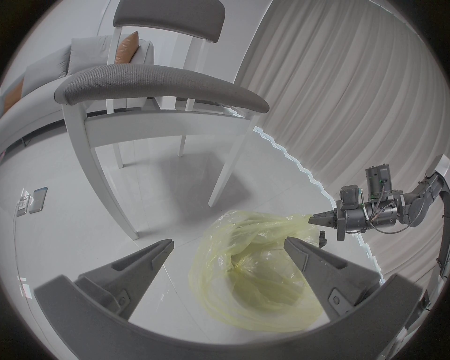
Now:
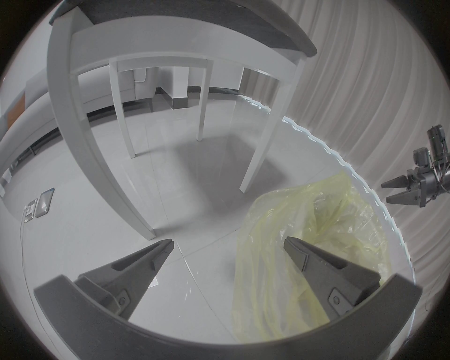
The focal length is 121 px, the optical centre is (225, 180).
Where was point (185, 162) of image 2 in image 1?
[165, 177]
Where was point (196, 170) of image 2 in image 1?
[174, 185]
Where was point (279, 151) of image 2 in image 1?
[250, 169]
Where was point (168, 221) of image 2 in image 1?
[149, 225]
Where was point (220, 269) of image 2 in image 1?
[186, 265]
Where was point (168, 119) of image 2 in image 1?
hidden
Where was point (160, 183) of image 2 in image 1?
[143, 194]
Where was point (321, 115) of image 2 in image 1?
[298, 136]
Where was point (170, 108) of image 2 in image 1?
hidden
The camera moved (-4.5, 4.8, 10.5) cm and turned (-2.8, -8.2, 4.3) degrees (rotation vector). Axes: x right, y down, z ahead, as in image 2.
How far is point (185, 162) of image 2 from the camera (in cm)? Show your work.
Match in image 1: (165, 177)
Lens distortion: small
Corrected for the turn = (165, 177) rotated by (2.8, 8.2, -4.3) degrees = (185, 175)
Disparity in y = 175 - 162 = 13 px
Pixels from centre = 175 - 180 = -5 px
Depth = (focal length * move down - pixels from centre * move ahead) / disparity = (121 * 4.8 - (-5) * 10.5) / 13 = (580.8 - (-52.5)) / 13 = 633.3 / 13 = 48.7 cm
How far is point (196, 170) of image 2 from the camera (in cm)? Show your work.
Match in image 1: (174, 185)
Lens distortion: small
Corrected for the turn = (174, 185) rotated by (2.8, 8.2, -4.3) degrees = (194, 182)
Disparity in y = 182 - 170 = 12 px
Pixels from centre = 182 - 180 = 2 px
Depth = (focal length * move down - pixels from centre * move ahead) / disparity = (121 * 4.8 - 2 * 10.5) / 12 = (580.8 - 21) / 12 = 559.8 / 12 = 46.6 cm
